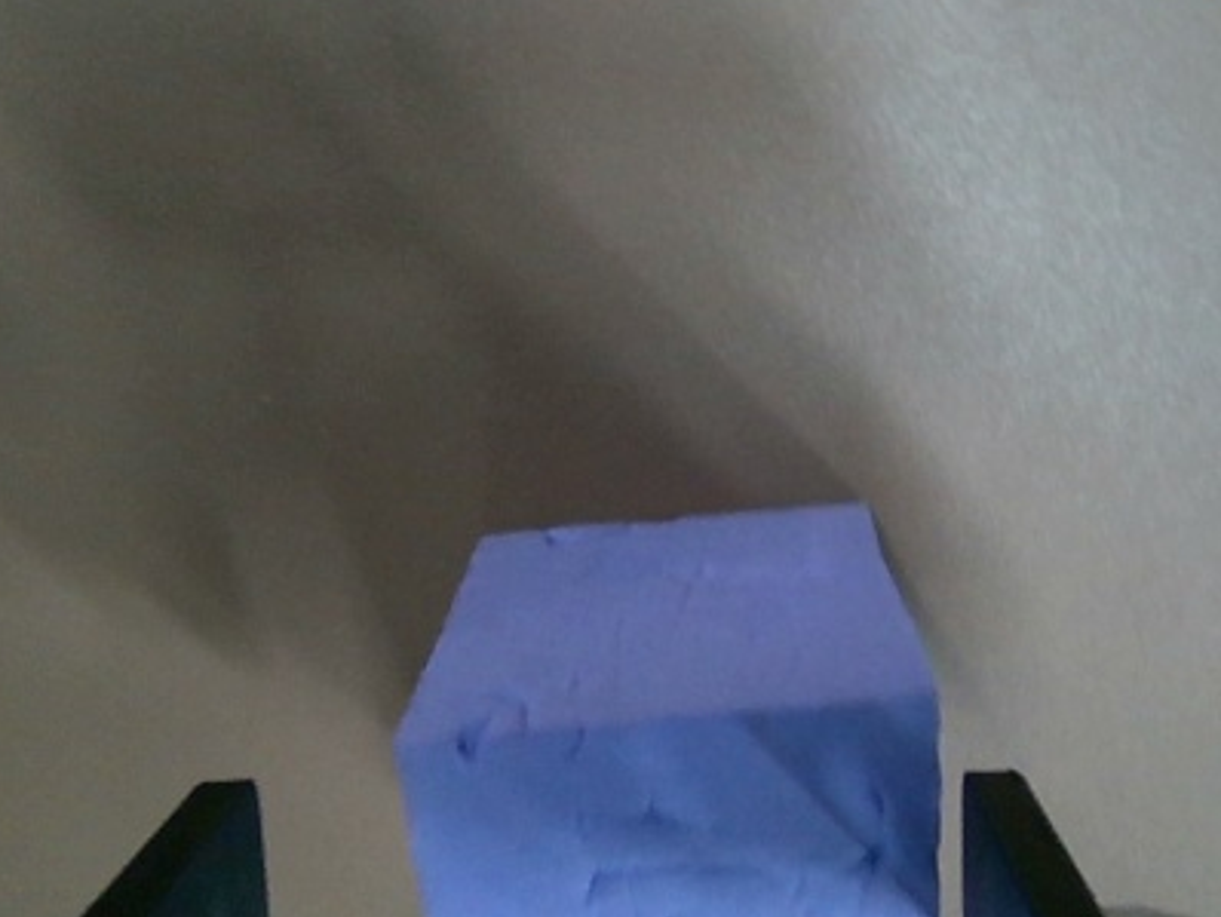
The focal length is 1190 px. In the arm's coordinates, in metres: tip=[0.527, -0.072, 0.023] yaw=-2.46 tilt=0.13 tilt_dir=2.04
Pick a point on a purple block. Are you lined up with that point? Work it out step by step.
Purple block: at (670, 734)
Where the gripper would land: (616, 789)
Offset right in the image ≈ 0.009 m
Offset up in the image ≈ 0.027 m
Image right, in the arm's axes = (cos(yaw), sin(yaw)) = (cos(-2.46), sin(-2.46)) = (-0.777, -0.630)
Image up, in the arm's axes = (-sin(yaw), cos(yaw)) = (0.630, -0.777)
Move = offset right · image right + offset up · image up = 0.009 · (-0.777, -0.630) + 0.027 · (0.630, -0.777) = (0.010, -0.027) m
New position = tip + move = (0.527, -0.072) + (0.010, -0.027) = (0.537, -0.099) m
Distance to move = √(0.010² + (-0.027)²) = 0.029 m
Lined up (within 0.02 m)? 0.029 ≥ 0.02, so no
